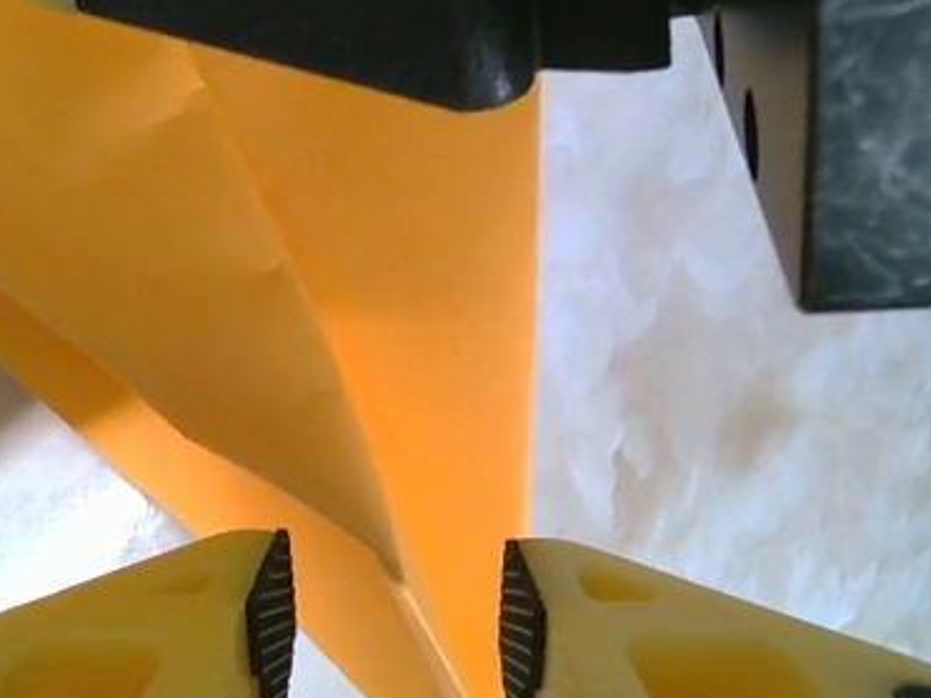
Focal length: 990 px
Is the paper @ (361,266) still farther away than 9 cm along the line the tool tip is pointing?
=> no
